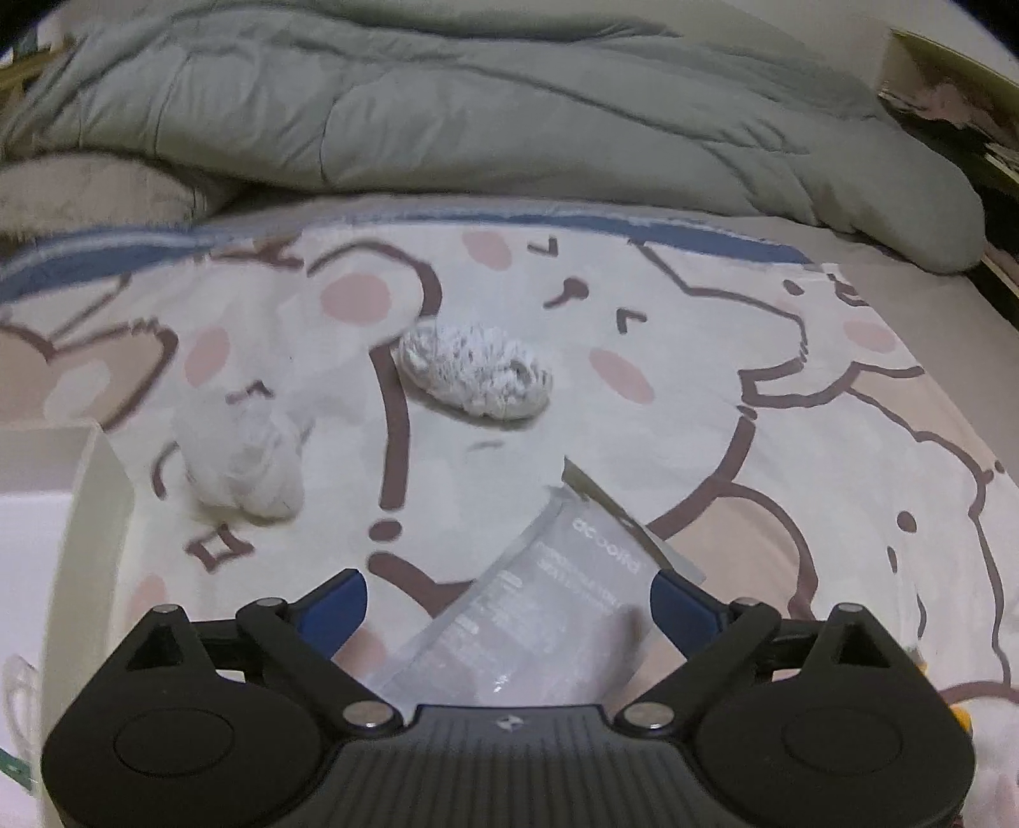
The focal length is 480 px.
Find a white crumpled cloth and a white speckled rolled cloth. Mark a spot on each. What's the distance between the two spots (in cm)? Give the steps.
White crumpled cloth: at (246, 462), depth ≈ 18.0 cm
White speckled rolled cloth: at (476, 371), depth ≈ 23.0 cm
Gap across the image ≈ 10.5 cm
Depth gap = 23.0 − 18.0 = 5.0 cm
Distance = √(gap across the image² + depth gap²) = √(10.5² + 5.0²) = 11.6 cm
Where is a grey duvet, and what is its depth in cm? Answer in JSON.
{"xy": [510, 109], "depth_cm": 42.3}
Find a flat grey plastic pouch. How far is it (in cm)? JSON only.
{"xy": [542, 612], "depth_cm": 17.1}
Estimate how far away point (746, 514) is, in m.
0.227
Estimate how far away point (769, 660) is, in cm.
8.1
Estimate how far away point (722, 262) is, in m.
0.383
